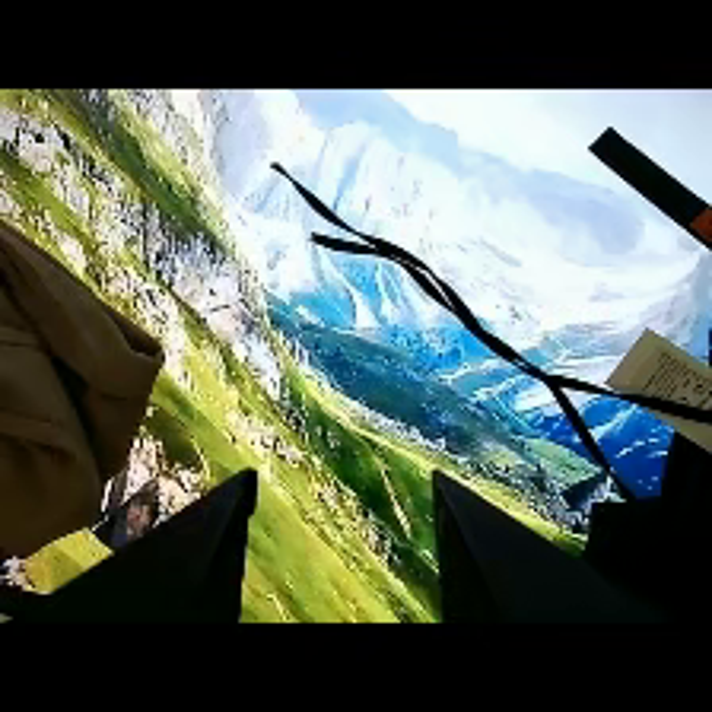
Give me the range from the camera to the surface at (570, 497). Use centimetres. It's 56.9 cm away.
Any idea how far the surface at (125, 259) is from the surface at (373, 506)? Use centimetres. Straight line: 27.9 cm.
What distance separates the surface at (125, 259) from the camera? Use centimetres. 58.3 cm, roughly.
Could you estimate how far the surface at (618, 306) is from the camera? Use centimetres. The camera is 56.8 cm from the surface at (618, 306).
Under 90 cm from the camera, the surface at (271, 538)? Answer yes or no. Yes.
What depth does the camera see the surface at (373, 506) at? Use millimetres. It's 572 mm away.
